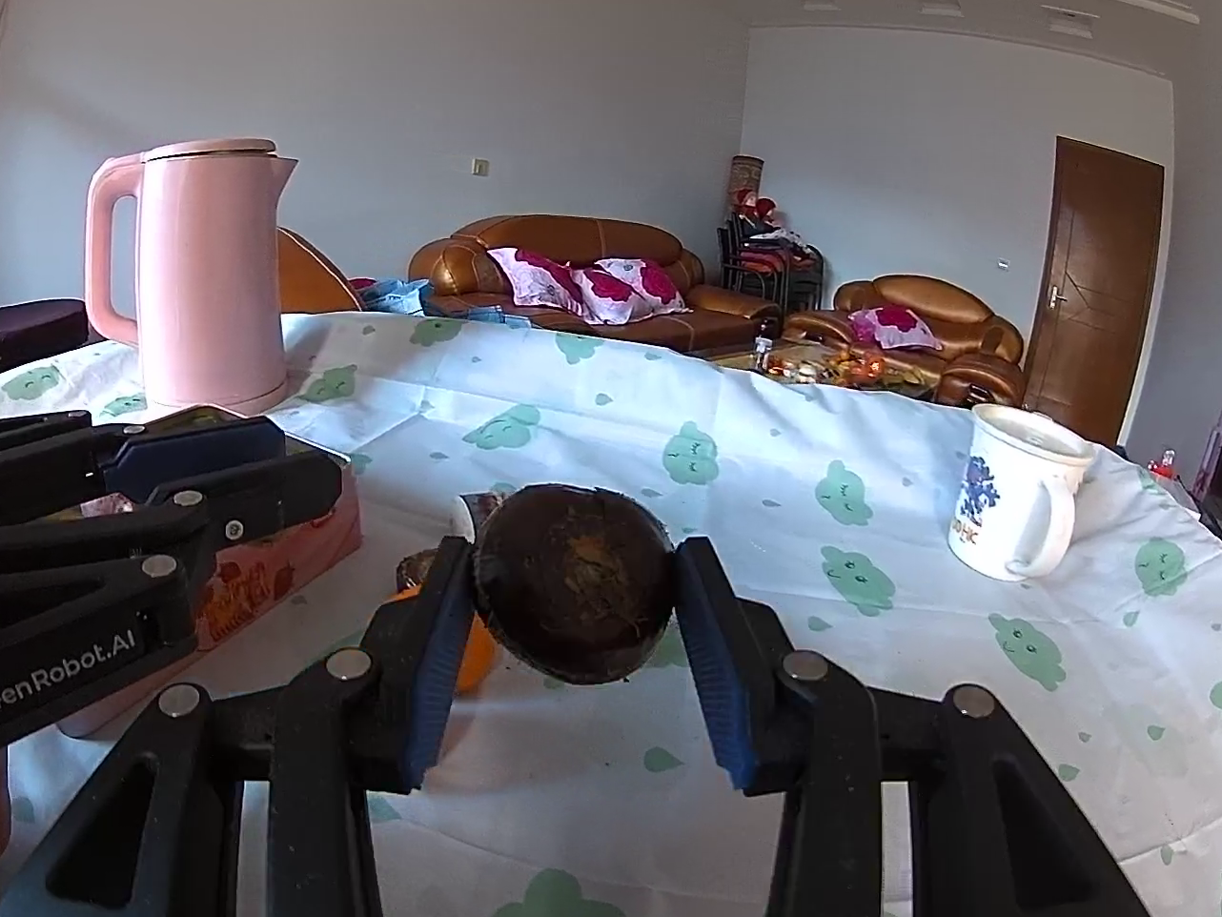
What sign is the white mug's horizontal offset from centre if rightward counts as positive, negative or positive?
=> positive
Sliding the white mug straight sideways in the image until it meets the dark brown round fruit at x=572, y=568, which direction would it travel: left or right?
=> left
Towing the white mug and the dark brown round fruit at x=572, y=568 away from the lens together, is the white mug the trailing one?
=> no
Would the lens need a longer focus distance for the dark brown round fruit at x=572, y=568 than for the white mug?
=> no
